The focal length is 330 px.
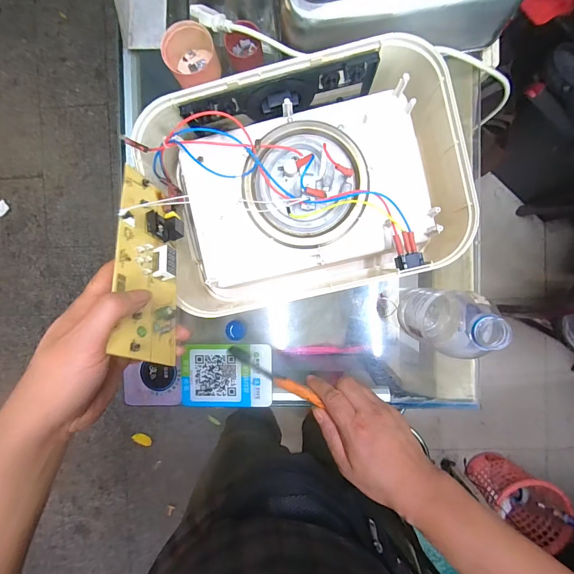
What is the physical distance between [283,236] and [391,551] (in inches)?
16.81

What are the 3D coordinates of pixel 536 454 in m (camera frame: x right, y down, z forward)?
(1.111, 0.744, 1.445)

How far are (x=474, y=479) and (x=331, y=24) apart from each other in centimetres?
154.7

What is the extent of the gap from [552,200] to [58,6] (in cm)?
231.3

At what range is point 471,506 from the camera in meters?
0.321

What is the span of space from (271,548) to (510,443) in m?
1.564

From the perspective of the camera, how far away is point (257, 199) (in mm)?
358

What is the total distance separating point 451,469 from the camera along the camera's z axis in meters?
1.322

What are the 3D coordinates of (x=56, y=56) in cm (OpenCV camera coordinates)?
(-107.3, -107.2, 151.2)

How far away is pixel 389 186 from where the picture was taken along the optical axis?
1.235ft

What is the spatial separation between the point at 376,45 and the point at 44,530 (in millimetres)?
2201

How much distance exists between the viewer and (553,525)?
1.189m

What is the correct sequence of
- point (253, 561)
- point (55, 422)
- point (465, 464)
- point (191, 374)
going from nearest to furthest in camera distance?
point (55, 422)
point (253, 561)
point (191, 374)
point (465, 464)

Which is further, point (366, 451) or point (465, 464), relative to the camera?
point (465, 464)

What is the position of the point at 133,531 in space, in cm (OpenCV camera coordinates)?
(-72.0, 114.7, 152.4)

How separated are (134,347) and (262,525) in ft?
0.838

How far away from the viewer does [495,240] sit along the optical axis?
1.490 meters

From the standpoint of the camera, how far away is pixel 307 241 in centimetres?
36.1

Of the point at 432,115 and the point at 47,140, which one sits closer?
the point at 432,115

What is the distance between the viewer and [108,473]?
1545 mm

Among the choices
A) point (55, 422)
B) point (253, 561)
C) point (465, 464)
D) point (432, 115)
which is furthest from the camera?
point (465, 464)

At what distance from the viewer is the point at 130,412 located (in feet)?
4.934

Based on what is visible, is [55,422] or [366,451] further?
[366,451]
